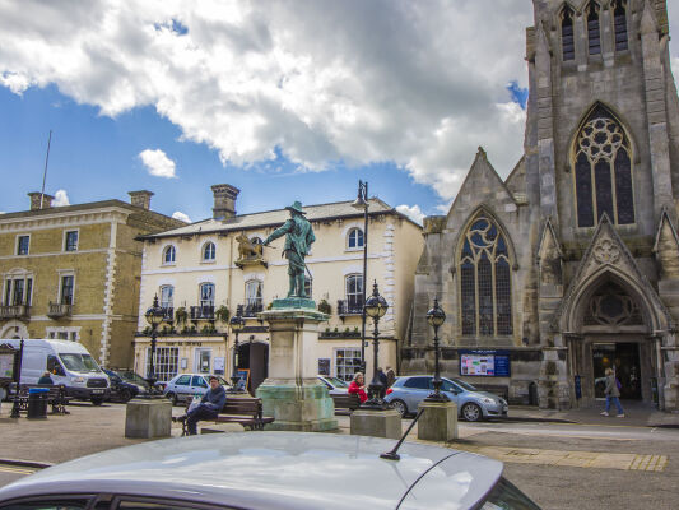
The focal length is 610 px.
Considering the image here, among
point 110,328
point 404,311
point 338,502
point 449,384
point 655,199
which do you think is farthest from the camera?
point 110,328

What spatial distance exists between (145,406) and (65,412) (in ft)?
29.7

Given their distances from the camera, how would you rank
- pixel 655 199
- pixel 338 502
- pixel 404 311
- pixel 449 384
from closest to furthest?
pixel 338 502, pixel 449 384, pixel 655 199, pixel 404 311

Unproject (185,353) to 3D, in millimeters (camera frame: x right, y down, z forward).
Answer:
(-8658, 5547, 34186)

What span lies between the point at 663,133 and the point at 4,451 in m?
25.3

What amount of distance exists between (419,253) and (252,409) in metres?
22.7

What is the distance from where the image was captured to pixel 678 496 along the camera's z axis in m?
8.35

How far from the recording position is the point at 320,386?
45.3 feet

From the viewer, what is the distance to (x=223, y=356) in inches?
1304

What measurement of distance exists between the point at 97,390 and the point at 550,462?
1996 centimetres

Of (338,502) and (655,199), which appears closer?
(338,502)

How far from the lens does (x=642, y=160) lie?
84.7ft

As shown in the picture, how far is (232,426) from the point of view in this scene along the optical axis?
45.5 ft

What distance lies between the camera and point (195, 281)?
35.2 metres

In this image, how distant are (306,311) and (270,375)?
1629 millimetres

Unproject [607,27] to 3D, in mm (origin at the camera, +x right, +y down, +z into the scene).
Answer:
(11887, -10103, 27199)

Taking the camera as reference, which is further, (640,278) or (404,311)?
(404,311)

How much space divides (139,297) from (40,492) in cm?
3771

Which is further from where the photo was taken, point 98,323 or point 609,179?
point 98,323

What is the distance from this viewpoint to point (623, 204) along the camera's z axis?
85.5 ft

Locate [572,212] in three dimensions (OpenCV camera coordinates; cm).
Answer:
(1016, -186, 2667)

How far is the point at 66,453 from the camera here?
11485 mm

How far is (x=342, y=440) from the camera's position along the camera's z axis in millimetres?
2984
